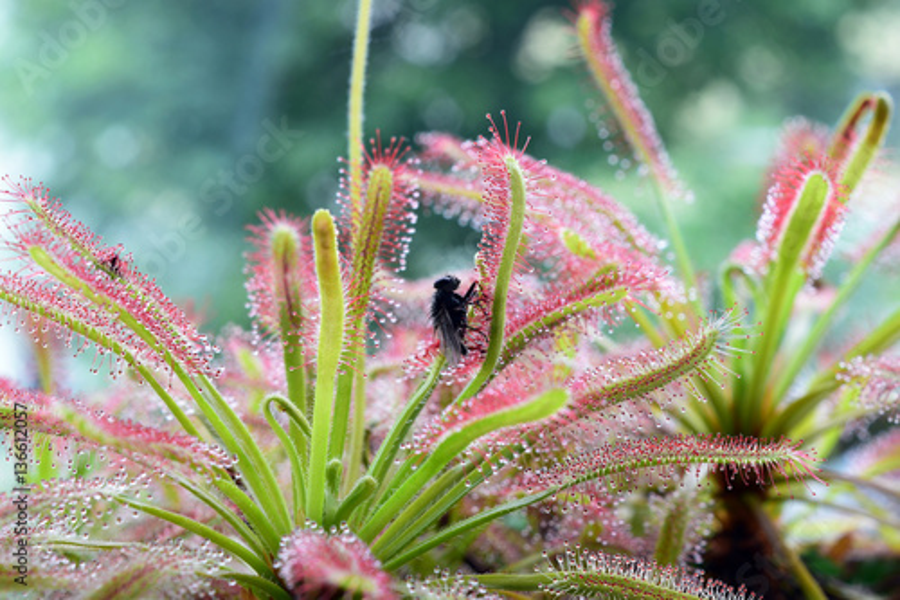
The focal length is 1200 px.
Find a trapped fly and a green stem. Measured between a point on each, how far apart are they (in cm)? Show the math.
Trapped fly: pixel (450, 318), depth ~ 10.1 cm
Green stem: pixel (324, 355), depth ~ 9.8 cm
Gap in the image plane ~ 1.1 cm
Depth gap = 10.1 - 9.8 = 0.3 cm
Straight-line distance = sqrt(gap in the image plane**2 + depth gap**2) = sqrt(1.1**2 + 0.3**2) = 1.1 cm
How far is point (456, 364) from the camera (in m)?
0.10
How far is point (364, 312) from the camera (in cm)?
10.5
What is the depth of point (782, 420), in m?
0.13
